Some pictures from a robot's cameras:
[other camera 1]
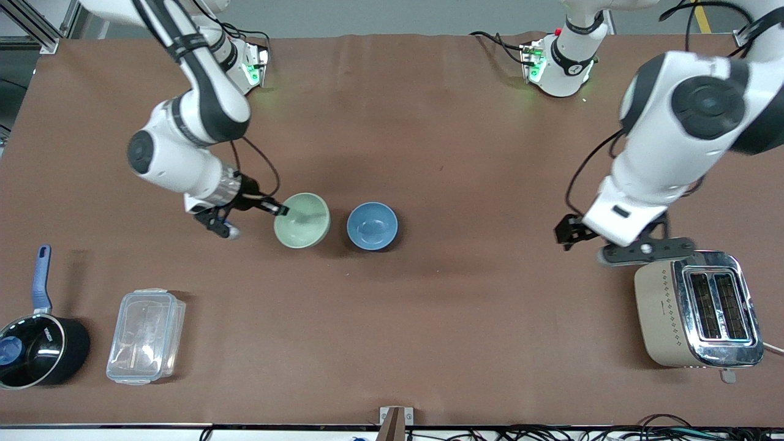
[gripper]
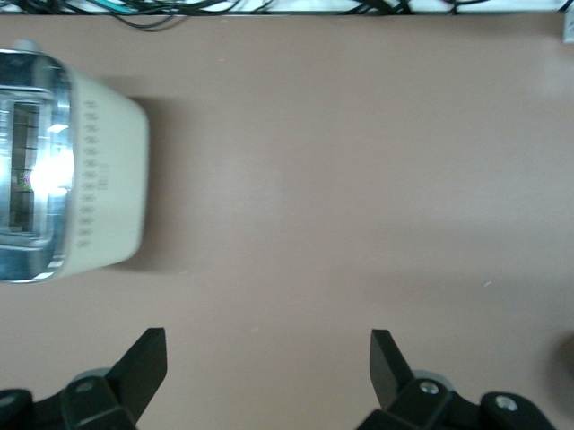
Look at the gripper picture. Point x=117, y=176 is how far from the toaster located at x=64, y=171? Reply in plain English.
Estimated: 76 mm.
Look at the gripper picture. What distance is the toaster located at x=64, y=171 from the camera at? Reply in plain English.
365 mm or so.
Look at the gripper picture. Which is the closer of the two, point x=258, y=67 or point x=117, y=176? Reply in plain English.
Point x=117, y=176 is the nearer one.
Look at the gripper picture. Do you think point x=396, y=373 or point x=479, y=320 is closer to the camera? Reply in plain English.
Looks like point x=396, y=373.
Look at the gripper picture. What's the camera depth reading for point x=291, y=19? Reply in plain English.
It's 502 mm away.
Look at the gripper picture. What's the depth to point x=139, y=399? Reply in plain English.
It's roughly 125 mm from the lens.
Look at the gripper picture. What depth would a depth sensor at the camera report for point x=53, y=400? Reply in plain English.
I'd estimate 105 mm.
